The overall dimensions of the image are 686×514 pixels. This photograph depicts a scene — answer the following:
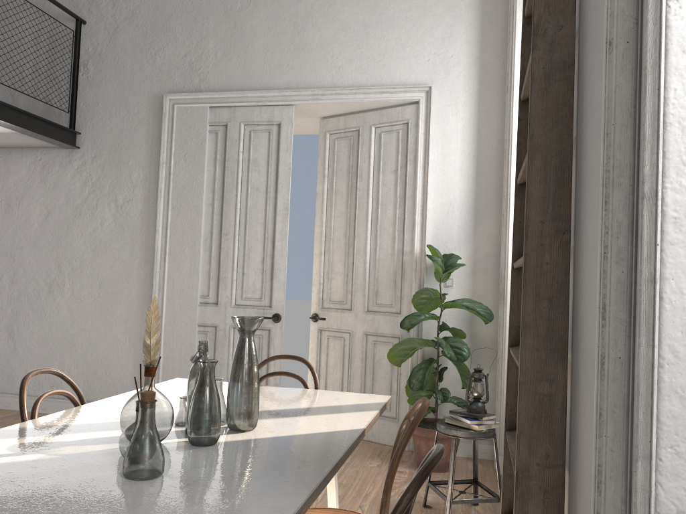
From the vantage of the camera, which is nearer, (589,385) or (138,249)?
(589,385)

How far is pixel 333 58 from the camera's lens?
16.5 feet

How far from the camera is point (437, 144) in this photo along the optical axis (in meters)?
4.79

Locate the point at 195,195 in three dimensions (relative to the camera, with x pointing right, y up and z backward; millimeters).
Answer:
(-1302, 592, -5238)

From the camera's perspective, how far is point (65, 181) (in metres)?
5.54

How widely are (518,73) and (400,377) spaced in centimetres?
249

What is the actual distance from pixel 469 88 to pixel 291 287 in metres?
43.1

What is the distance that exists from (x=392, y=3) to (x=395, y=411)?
3368 mm

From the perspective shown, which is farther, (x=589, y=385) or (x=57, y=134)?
(x=57, y=134)

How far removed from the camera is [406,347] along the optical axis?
4.52 meters

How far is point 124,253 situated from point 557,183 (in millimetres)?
4706

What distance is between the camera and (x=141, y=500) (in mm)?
1339

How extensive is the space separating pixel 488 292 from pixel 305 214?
1682 inches

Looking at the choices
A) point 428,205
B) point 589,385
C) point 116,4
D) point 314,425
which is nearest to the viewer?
point 589,385

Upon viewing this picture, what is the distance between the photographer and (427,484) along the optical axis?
3.50 meters

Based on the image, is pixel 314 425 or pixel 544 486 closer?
pixel 544 486

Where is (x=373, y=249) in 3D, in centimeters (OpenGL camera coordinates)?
(26, 11, -505)

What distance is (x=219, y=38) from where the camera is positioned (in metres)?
5.26

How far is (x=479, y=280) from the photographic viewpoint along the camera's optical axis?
466 centimetres

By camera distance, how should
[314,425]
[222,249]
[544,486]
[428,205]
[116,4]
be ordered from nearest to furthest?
[544,486] < [314,425] < [428,205] < [222,249] < [116,4]

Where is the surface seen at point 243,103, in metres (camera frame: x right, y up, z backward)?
(-0.86, 1.38, -5.16)

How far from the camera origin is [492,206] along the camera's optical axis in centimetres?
467

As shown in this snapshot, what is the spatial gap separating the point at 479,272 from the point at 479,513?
6.13ft
